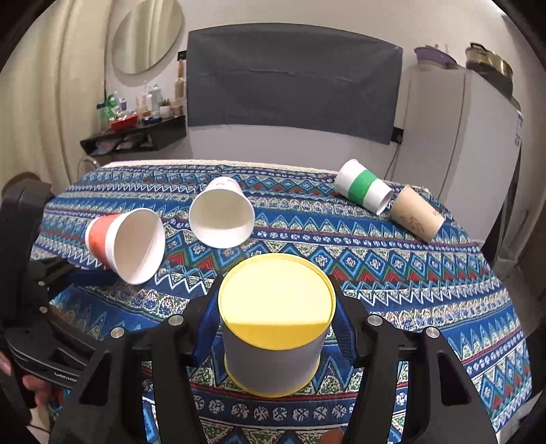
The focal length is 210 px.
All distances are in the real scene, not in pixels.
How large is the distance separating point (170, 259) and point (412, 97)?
1273 millimetres

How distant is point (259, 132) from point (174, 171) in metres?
0.72

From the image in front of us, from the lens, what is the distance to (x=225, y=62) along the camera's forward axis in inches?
32.47

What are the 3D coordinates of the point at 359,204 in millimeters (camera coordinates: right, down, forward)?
(153, -40, 346)

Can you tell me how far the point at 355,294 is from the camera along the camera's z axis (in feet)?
0.65

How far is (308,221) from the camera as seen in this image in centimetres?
30.7

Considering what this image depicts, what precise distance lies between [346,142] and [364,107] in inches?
9.02

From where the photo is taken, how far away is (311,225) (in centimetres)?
29.8

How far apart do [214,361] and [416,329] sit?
19.3 centimetres

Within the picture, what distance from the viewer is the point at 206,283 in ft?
0.66

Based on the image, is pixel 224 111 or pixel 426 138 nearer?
pixel 426 138

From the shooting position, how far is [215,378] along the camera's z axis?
0.409 ft

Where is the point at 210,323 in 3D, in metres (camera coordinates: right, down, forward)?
(-0.027, 0.042, 0.083)

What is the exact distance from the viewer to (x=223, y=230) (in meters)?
0.27

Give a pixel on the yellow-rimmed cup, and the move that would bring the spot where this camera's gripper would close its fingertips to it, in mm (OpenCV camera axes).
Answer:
(273,355), offset (-1, 17, -53)

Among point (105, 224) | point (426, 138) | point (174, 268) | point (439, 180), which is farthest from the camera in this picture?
point (426, 138)

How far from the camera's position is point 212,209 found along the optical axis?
237 mm
